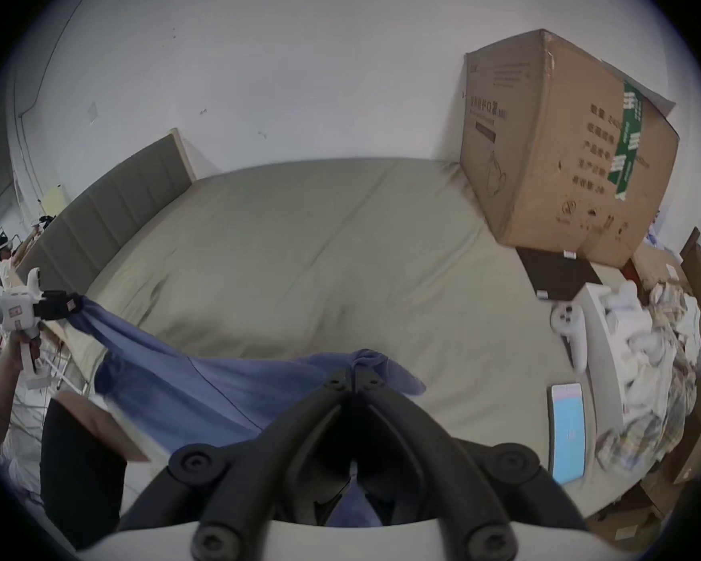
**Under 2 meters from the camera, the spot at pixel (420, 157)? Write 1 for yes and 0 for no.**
1

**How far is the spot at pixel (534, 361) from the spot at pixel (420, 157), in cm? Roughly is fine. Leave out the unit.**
92

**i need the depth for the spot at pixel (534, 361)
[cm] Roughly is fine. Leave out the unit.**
28

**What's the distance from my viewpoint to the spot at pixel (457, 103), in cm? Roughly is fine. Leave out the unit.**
67

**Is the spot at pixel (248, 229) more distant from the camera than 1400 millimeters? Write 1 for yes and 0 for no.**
0

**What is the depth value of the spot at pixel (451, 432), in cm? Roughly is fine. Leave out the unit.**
24

